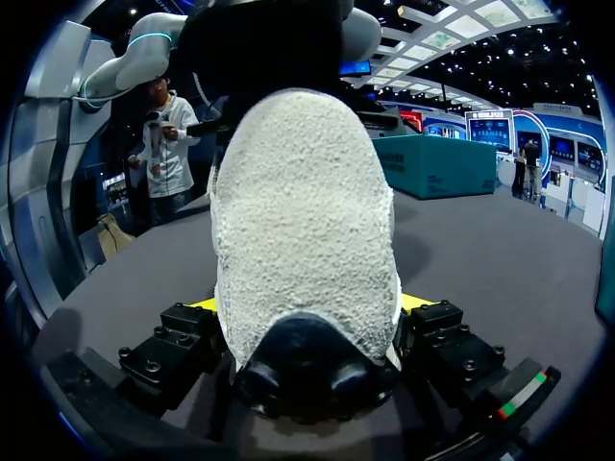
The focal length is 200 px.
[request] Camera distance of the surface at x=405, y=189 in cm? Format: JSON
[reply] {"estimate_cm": 45.2}
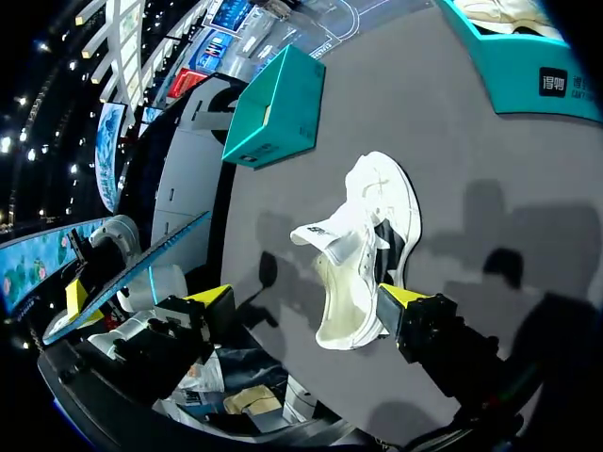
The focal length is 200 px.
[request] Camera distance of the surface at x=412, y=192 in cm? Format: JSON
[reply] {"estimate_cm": 25.8}
